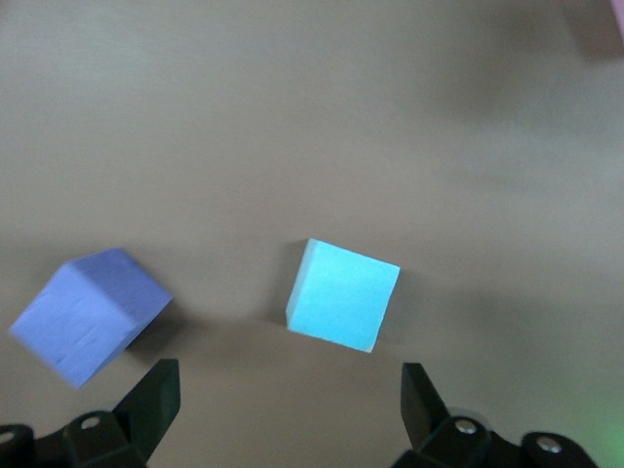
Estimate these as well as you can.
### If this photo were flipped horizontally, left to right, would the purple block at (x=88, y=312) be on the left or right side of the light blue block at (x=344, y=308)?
right

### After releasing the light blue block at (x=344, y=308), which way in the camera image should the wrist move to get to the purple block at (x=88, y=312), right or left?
left

